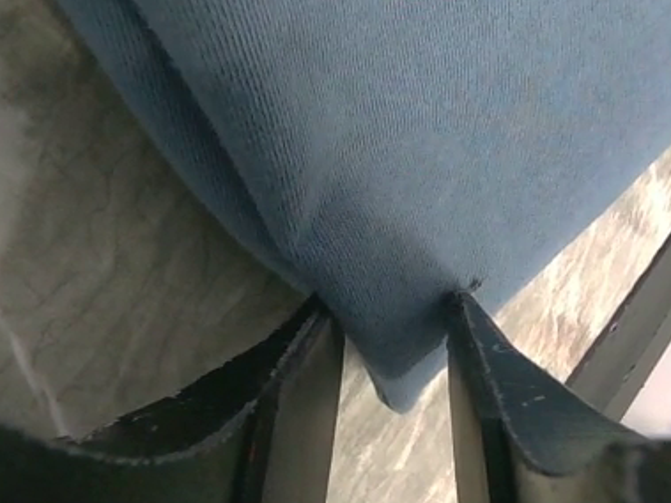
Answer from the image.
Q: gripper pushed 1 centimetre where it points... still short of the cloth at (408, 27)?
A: Yes.
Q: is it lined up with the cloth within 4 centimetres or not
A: No.
